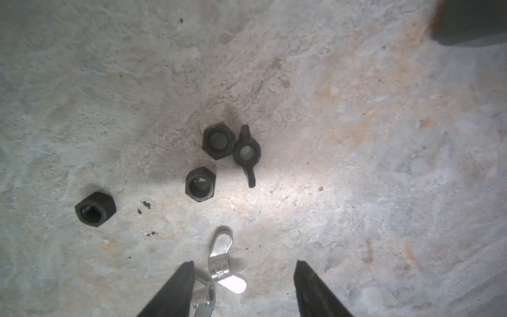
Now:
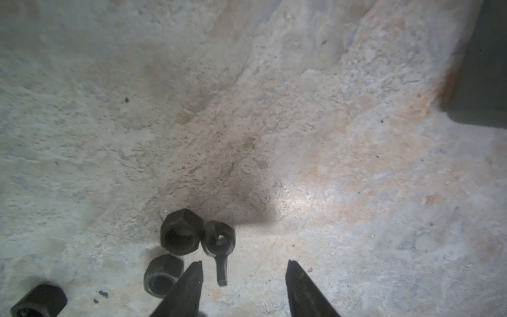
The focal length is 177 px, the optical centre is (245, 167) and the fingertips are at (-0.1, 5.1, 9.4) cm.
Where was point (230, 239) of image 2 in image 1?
[257, 150]
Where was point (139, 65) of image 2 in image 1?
out of view
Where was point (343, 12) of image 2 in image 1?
out of view
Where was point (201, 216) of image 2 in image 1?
[233, 130]
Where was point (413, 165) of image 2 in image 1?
[409, 90]
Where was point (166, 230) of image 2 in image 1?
[206, 136]
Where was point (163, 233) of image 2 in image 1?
[205, 137]
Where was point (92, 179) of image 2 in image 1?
[147, 92]
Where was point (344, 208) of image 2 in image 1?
[352, 128]
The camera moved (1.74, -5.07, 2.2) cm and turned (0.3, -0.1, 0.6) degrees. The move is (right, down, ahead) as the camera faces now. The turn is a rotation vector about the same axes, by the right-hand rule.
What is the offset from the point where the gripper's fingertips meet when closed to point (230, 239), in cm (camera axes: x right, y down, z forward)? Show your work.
Same point in image 1: (257, 150)
Lens distortion: small, but non-square pixels can throw off triangulation
Depth ≈ 10.4 cm
Right of the camera ≈ -0.9 cm
Down from the camera ≈ 3.9 cm
Offset = (right, down, depth) − fingertips = (-0.9, 3.9, 10.4) − (-0.1, 5.1, 9.4) = (-0.8, -1.2, 1.0) cm
Would closing now pinch that exact spot? maybe
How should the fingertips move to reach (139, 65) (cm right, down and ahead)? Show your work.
Same point in image 1: out of view, so can't triangulate
Depth ≈ 8.0 cm
Right of the camera ≈ -4.8 cm
Down from the camera ≈ -4.3 cm
Offset = (right, down, depth) − fingertips = (-4.8, -4.3, 8.0) − (-0.1, 5.1, 9.4) = (-4.7, -9.4, -1.4) cm
Would closing now pinch that exact spot? no
